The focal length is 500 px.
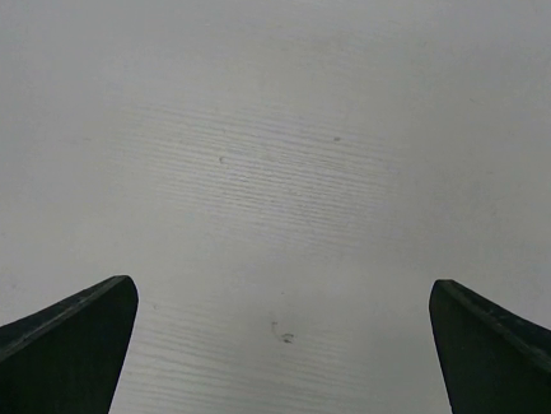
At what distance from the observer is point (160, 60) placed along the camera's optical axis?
317mm

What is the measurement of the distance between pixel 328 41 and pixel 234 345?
0.655 ft

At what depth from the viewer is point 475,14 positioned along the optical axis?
1.055ft

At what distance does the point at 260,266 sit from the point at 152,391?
10.0 centimetres

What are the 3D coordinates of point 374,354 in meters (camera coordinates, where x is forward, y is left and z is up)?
(0.304, -0.062, -0.092)

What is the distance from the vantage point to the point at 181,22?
31.9 cm

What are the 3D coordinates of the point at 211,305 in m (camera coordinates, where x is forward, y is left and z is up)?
(0.305, 0.039, -0.060)

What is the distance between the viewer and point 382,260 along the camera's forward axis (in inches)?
12.15

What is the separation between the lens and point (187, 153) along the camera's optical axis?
0.313 metres

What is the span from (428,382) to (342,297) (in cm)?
7.7

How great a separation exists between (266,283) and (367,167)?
3.78 inches

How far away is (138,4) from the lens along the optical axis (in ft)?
1.049

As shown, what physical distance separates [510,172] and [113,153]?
25.1cm

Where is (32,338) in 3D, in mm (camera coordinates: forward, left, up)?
(96, 47, -25)

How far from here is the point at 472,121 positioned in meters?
0.316

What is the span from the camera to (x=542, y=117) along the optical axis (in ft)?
1.038

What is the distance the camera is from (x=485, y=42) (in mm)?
320

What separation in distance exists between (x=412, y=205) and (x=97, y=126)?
0.202m
